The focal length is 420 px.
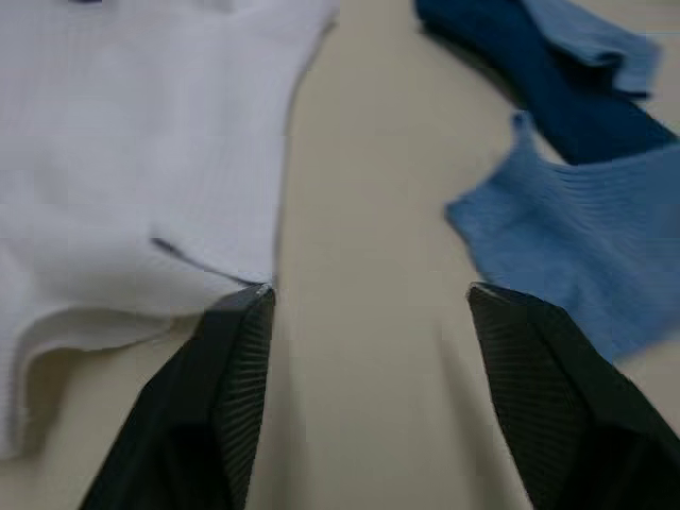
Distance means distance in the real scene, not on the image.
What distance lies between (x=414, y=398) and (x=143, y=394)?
0.086 m

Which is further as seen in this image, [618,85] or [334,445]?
[618,85]

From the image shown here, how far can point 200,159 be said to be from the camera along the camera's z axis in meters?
0.149

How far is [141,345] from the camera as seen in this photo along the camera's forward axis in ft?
0.377

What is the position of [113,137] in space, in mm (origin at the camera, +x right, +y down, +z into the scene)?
(-79, -40, 144)

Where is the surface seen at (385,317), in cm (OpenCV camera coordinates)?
(1.5, 2.1, 13.9)

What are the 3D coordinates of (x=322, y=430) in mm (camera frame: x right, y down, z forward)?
(-5, 50, 117)

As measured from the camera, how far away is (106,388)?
0.109 meters

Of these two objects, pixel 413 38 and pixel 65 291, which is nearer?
pixel 65 291

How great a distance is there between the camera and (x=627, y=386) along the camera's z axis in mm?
61

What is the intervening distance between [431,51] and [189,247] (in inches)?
6.54

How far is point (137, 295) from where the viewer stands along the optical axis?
118 millimetres

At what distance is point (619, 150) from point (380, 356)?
15.7 cm

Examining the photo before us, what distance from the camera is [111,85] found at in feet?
0.510

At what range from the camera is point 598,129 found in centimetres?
19.9

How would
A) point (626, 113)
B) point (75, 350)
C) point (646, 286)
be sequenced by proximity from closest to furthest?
point (75, 350)
point (646, 286)
point (626, 113)

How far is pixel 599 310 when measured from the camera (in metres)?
0.148

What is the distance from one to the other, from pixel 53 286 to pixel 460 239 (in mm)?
135

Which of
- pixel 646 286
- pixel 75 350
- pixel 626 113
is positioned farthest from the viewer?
pixel 626 113

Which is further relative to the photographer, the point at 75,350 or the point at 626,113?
the point at 626,113

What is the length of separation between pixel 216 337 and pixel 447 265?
4.11 inches

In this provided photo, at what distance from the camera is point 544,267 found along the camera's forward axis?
154 mm

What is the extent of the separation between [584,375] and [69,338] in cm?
11.9
